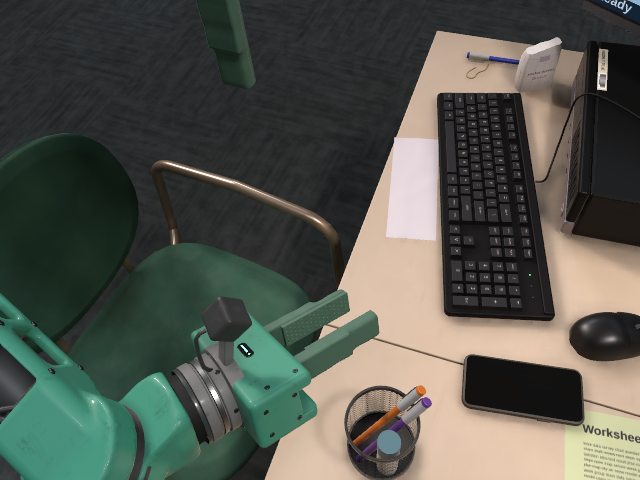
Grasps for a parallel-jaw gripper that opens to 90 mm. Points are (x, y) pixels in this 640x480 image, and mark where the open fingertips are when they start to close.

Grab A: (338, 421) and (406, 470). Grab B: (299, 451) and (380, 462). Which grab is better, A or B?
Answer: A

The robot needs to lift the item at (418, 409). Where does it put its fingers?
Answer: [[344, 411], [422, 440]]

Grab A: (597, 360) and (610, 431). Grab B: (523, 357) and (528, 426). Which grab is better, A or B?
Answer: B

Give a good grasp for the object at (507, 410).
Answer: [[520, 357], [527, 424]]

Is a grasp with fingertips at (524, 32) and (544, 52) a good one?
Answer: No

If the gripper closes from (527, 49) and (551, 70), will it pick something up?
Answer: Yes

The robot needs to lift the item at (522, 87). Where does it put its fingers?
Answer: [[516, 65], [563, 56]]

